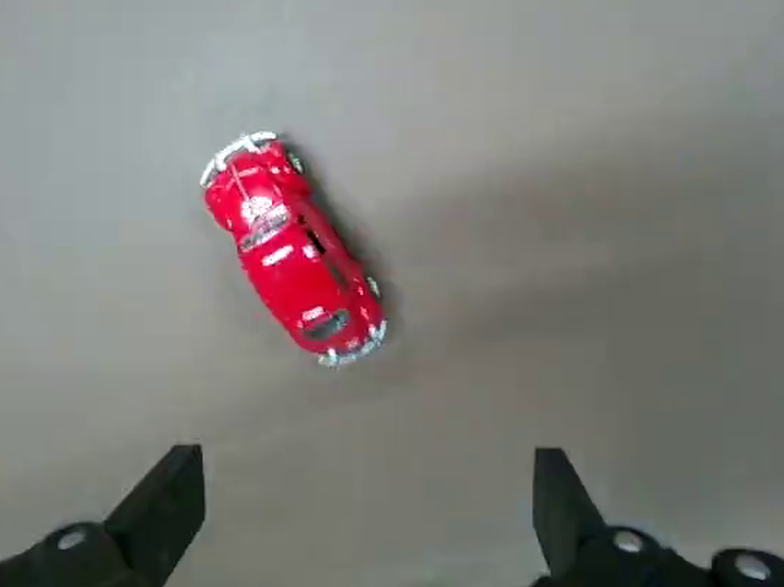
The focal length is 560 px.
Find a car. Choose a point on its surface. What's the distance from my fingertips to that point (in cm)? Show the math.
Where the fingertips would meet: at (372, 456), depth: about 15.6 cm
Car: at (292, 253), depth: about 24.9 cm
Ahead = object depth - fingertip depth = 24.9 - 15.6 = 9.3 cm
Right of the fingertips: about -4.0 cm
Down from the fingertips: about -6.0 cm
Distance = sqrt(ahead^2 + right^2 + down^2) = sqrt(9.3^2 + (-4.0)^2 + (-6.0)^2) = 11.8 cm
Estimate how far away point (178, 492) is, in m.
0.125
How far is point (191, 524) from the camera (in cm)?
13.3
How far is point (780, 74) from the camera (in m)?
0.244
